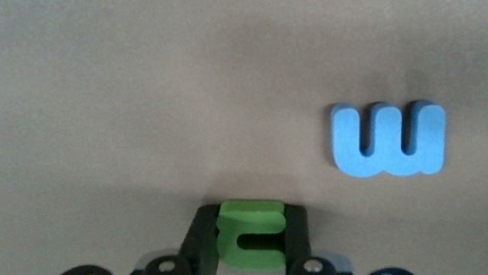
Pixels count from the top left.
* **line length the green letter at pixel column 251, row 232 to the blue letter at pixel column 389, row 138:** 56mm.
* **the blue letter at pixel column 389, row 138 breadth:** 23mm.
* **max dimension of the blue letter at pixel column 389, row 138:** 37mm.
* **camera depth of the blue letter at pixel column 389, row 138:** 143mm.
